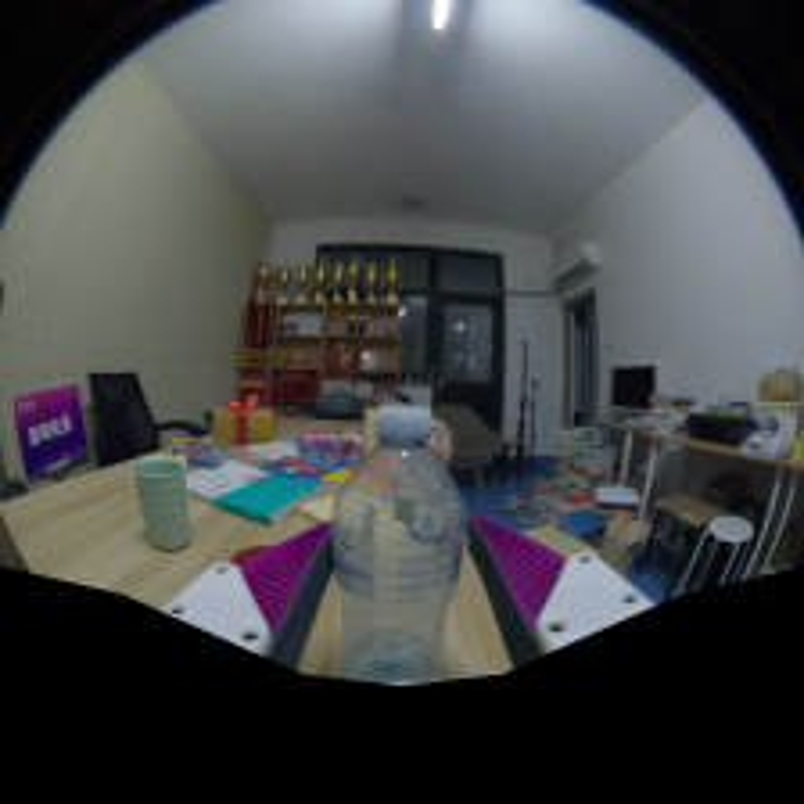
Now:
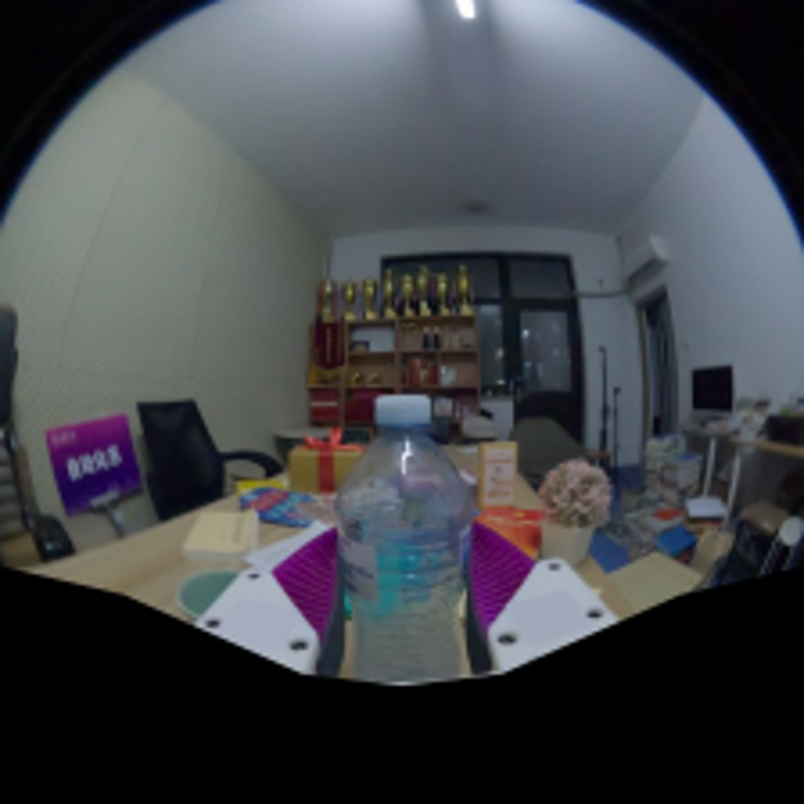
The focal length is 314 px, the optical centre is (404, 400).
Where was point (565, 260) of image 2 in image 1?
[496, 258]
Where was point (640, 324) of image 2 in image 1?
[567, 323]
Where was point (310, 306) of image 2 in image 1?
[245, 288]
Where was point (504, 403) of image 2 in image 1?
[422, 390]
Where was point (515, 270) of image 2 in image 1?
[444, 265]
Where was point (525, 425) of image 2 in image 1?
[442, 411]
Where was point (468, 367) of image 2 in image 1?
[389, 354]
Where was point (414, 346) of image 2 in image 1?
[340, 331]
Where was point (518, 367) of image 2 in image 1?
[439, 357]
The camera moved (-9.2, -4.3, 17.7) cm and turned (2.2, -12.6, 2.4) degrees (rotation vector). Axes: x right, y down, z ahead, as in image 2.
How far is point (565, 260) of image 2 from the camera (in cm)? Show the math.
In image 1: (496, 258)
Lens distortion: too large to triangulate
Estimated depth: about 321.4 cm
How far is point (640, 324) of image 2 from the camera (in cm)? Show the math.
In image 1: (567, 323)
Lens distortion: too large to triangulate
Estimated depth: about 300.4 cm
